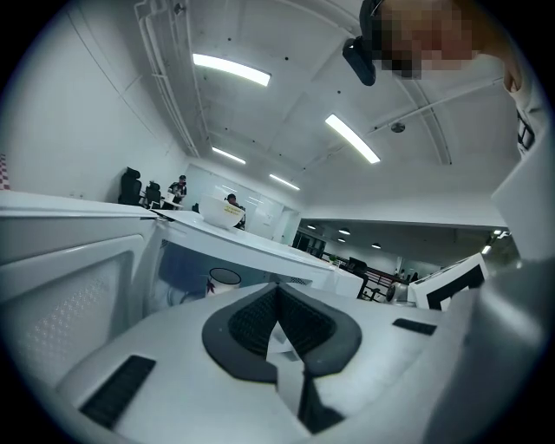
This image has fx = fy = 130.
foreground pick, the point at 178,300 vs the point at 158,218 ... The point at 158,218
range to the point at 340,192 ... 4.26 m
depth to the point at 199,180 ... 4.95 m
